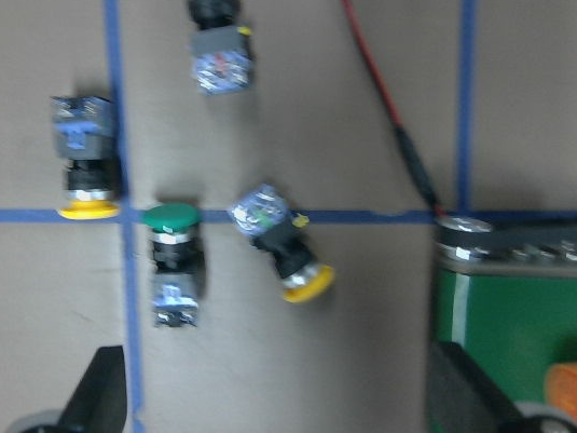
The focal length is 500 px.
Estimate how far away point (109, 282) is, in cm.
37.2
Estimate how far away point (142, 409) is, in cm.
38.4
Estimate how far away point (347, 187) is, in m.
0.356
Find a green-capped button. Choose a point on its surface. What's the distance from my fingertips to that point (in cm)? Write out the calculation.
Where the fingertips would meet: pixel (273, 355), depth ≈ 16.0 cm
Green-capped button: pixel (170, 217), depth ≈ 32.8 cm
Forward = object depth − fingertip depth = 32.8 − 16.0 = 16.8 cm
Right of the fingertips ≈ -5.4 cm
Down from the fingertips ≈ -3.0 cm
Straight-line distance = √(forward² + right² + down²) = √(16.8² + (-5.4)² + (-3.0)²) = 17.9 cm
